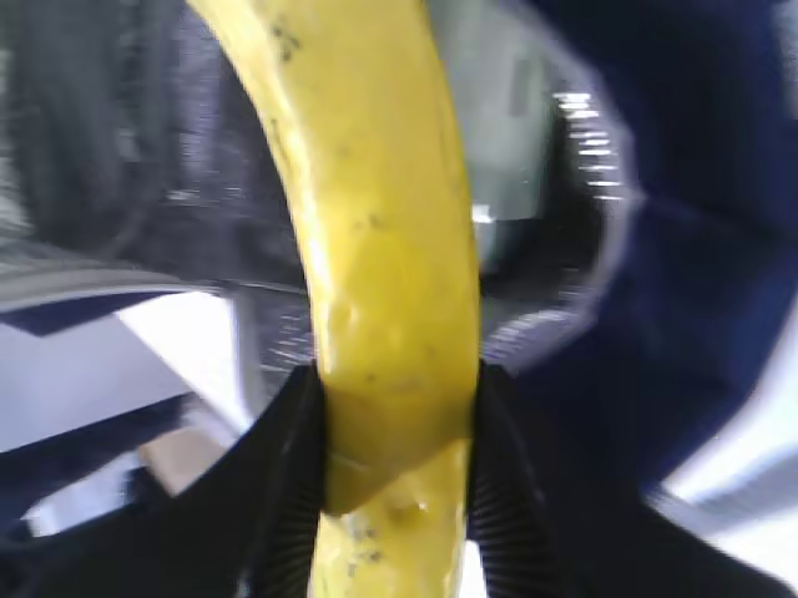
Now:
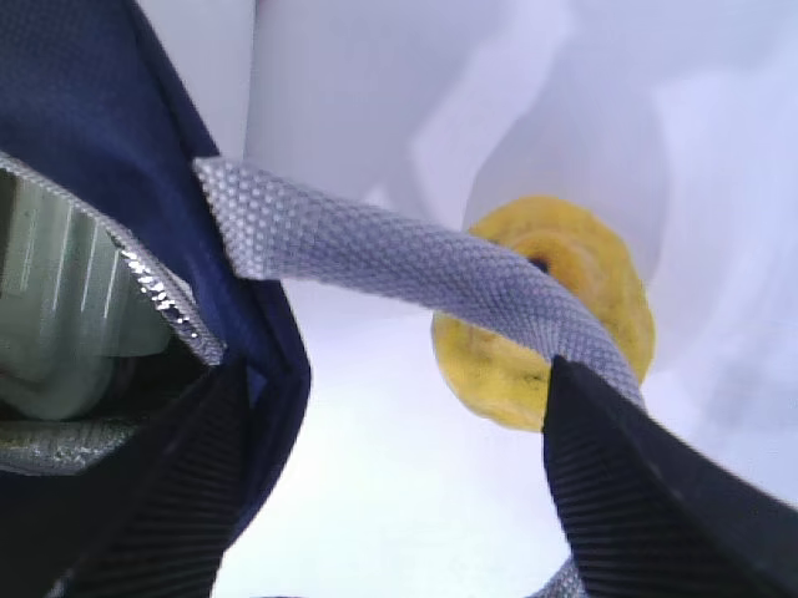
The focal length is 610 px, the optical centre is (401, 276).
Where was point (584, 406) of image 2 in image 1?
on the gripper
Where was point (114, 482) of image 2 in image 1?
on the gripper
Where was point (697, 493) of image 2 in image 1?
on the gripper
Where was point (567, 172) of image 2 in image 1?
out of view
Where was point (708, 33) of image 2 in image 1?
out of view
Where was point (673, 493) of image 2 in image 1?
on the gripper
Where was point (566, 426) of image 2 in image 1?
on the gripper
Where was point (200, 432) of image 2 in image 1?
on the gripper
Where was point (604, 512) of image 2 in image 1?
on the gripper
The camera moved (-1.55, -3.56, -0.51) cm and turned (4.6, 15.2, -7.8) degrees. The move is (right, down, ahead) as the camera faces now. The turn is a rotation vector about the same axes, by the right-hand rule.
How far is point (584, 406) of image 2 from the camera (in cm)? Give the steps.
Match in image 1: it moves with the camera, so can't triangulate
Depth ≈ 10.0 cm
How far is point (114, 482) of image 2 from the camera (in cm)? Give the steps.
Match in image 1: it moves with the camera, so can't triangulate
Depth ≈ 7.8 cm
